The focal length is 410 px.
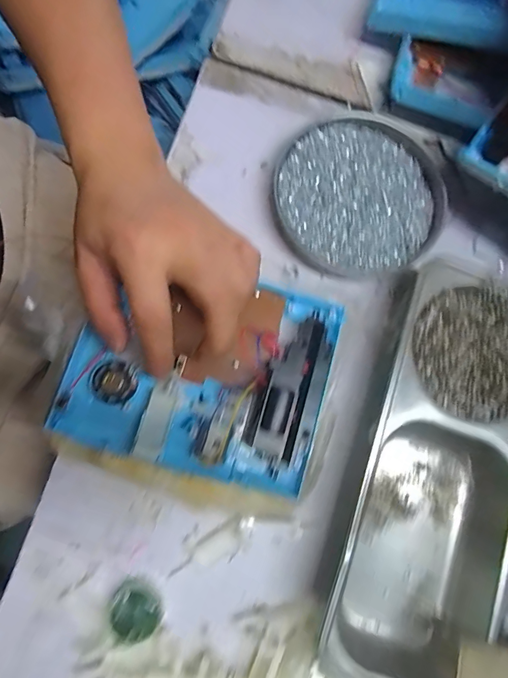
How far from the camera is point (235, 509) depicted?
0.833 feet

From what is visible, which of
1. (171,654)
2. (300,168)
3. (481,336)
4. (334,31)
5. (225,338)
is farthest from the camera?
(334,31)

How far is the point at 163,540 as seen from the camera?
11.11 inches

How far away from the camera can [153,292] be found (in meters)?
0.22

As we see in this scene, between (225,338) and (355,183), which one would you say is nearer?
(225,338)

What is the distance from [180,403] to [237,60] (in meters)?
0.30

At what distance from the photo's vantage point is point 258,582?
28.5cm

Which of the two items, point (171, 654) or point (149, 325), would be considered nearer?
point (149, 325)

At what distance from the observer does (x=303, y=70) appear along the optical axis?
357mm

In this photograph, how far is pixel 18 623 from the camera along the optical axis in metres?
0.26

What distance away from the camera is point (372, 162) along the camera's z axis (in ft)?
1.11

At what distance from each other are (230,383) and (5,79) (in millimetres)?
623

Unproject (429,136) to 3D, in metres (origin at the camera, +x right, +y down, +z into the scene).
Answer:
(0.154, -0.177, 0.357)

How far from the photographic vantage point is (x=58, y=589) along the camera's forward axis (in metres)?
0.27

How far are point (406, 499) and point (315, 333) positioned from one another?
143 mm

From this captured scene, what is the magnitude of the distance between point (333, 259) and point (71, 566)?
29.0 cm

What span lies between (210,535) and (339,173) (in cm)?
29.6

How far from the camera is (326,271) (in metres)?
0.33

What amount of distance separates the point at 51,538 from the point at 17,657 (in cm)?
7.1

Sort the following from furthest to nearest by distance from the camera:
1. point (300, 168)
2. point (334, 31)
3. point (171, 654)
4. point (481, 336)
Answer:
point (334, 31), point (300, 168), point (481, 336), point (171, 654)

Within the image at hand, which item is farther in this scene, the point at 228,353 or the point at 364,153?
the point at 364,153

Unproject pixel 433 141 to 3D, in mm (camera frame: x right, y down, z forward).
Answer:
(158, -173, 357)

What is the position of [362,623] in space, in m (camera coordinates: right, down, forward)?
(0.073, 0.192, 0.274)
